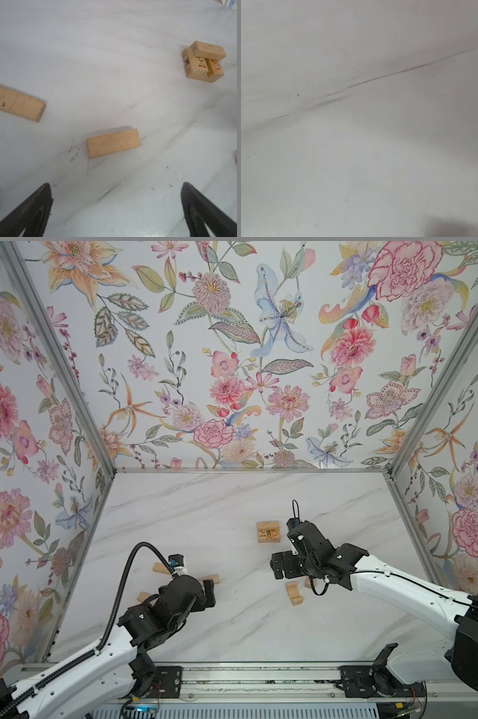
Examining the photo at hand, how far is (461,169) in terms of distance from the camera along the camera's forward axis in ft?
0.664

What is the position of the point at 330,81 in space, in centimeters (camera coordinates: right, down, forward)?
(-1.9, -2.6, 22.7)

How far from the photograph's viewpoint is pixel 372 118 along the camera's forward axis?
8.60 inches

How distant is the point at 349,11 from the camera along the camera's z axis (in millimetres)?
225

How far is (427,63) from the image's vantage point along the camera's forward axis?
0.686ft

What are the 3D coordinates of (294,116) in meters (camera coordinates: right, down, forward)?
(-0.045, -0.003, 0.234)

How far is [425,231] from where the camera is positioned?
208 mm

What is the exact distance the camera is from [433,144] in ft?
0.680

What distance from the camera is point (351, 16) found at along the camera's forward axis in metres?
0.224

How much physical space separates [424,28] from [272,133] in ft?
0.419

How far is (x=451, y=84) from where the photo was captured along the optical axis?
0.671ft

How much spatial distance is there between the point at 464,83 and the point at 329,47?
9.7 centimetres

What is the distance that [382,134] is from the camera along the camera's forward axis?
0.216 metres

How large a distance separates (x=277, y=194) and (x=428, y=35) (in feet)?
0.479

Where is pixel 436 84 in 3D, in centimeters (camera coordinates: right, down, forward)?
(5.1, -2.2, 20.7)
